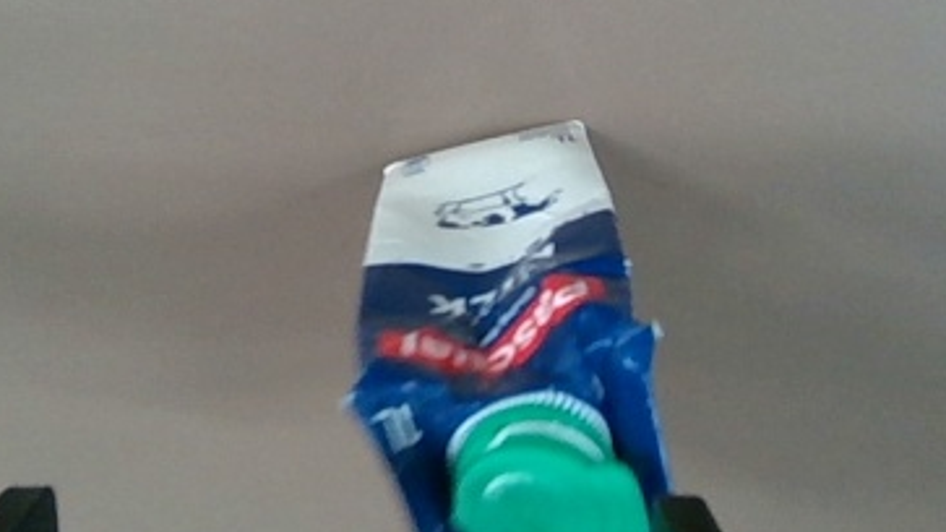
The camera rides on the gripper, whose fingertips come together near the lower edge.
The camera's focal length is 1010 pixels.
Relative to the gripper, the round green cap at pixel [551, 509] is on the right.
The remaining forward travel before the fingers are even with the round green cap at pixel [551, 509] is 17 mm.
